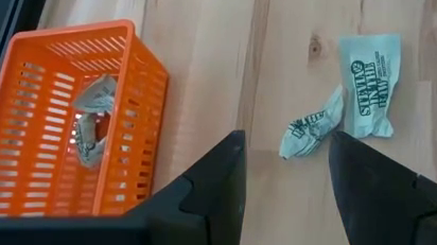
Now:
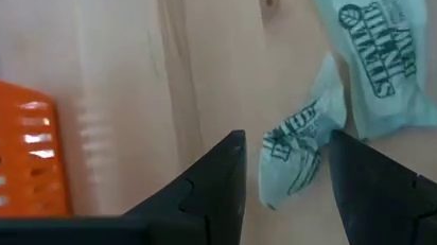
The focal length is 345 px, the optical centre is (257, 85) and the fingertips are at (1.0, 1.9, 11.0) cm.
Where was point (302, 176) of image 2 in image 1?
[305, 149]
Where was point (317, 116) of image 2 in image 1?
[324, 118]
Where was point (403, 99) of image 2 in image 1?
[374, 118]
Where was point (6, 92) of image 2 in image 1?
[152, 61]
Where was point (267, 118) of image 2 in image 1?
[296, 113]
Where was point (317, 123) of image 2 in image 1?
[323, 122]
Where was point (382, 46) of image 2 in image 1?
[369, 86]
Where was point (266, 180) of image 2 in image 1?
[285, 146]
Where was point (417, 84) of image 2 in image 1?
[384, 112]
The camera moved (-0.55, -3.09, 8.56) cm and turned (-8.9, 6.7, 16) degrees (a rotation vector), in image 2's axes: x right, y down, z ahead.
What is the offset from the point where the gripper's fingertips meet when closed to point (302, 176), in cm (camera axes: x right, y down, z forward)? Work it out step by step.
Same point in image 1: (305, 149)
Lens distortion: small
With the camera's turn undone = (305, 149) rotated by (8.9, -6.7, -16) degrees = (272, 85)
Parallax in y = 85 - 176 = -91 px
Pixels from centre = 85 - 85 = 0 px
Depth = (focal length * move down - pixels from centre * move ahead) / parallax = (345 * (-3.09) - 0 * 8.56) / (-91) = (-1066.05 - 0) / (-91) = -1066.05 / (-91) = 11.7 cm
Right of the camera = (x - centre x) * depth / focal length = (302 - 257) * 11.7 / 345 = 1.5 cm
Down from the camera = (y - centre y) * depth / focal length = (176 - 85) * 11.7 / 345 = 3.1 cm
Offset = (right, down, depth) - fingertips = (1.5, 3.1, 11.7) - (1.0, 1.9, 11.0) = (0.5, 1.2, 0.7) cm
Would the fingertips close on that exact spot? maybe
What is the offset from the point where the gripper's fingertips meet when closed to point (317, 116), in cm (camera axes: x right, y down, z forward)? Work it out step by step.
Same point in image 1: (324, 118)
Lens distortion: small
With the camera's turn undone = (324, 118) rotated by (8.9, -6.7, -16) degrees = (282, 51)
Parallax in y = 51 - 116 = -65 px
Pixels from centre = 51 - 85 = -34 px
Depth = (focal length * move down - pixels from centre * move ahead) / parallax = (345 * (-3.09) - (-34) * 8.56) / (-65) = (-1066.05 - (-291.04)) / (-65) = -775.01 / (-65) = 11.9 cm
Right of the camera = (x - centre x) * depth / focal length = (317 - 257) * 11.9 / 345 = 2.1 cm
Down from the camera = (y - centre y) * depth / focal length = (116 - 85) * 11.9 / 345 = 1.1 cm
Offset = (right, down, depth) - fingertips = (2.1, 1.1, 11.9) - (1.0, 1.9, 11.0) = (1.1, -0.8, 0.9) cm
Would the fingertips close on that exact spot? maybe
